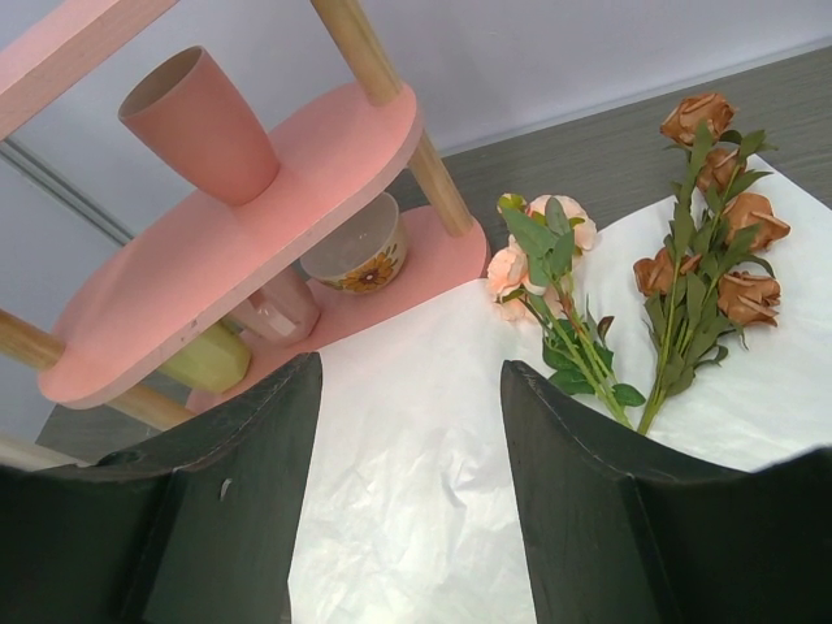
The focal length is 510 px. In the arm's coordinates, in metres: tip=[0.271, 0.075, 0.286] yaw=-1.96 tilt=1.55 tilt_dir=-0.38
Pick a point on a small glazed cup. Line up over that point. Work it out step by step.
Small glazed cup: pixel (186, 111)
Going straight down, the gripper lands at: (590, 564)
Gap right in the picture: about -0.171 m
Gap up in the picture: about 0.248 m
Picture right, in the arm's axes = (cos(yaw), sin(yaw)) = (cos(-1.96), sin(-1.96)) = (-0.379, -0.925)
Picture up, in the arm's axes = (-sin(yaw), cos(yaw)) = (0.925, -0.379)
Move = gap right * picture right + gap up * picture up = -0.171 * (-0.379, -0.925) + 0.248 * (0.925, -0.379) = (0.294, 0.064) m
Goal = tip + move = (0.271, 0.075) + (0.294, 0.064) = (0.565, 0.139) m
Distance to move = sqrt(0.294^2 + 0.064^2) = 0.301 m
Lined up to begin with (within 0.02 m)? 0.301 >= 0.02, so no
